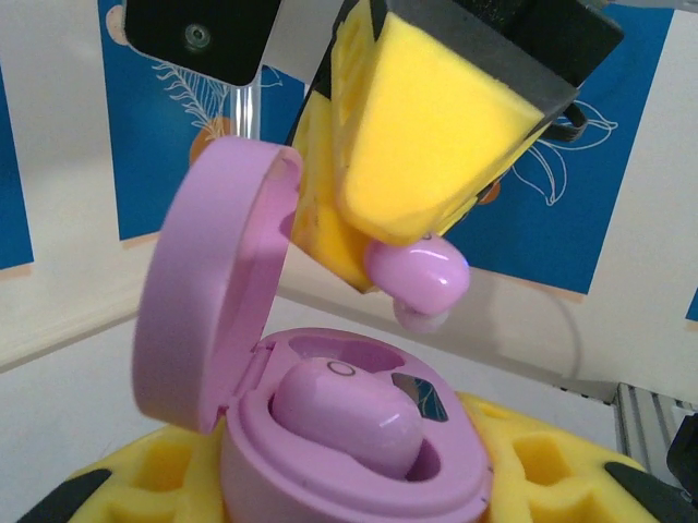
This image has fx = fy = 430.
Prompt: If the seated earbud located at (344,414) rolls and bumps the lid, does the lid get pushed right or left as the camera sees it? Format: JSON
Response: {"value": "left"}

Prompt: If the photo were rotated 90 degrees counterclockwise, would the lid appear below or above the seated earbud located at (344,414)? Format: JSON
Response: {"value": "below"}

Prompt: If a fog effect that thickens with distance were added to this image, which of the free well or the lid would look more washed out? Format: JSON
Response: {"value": "the free well"}

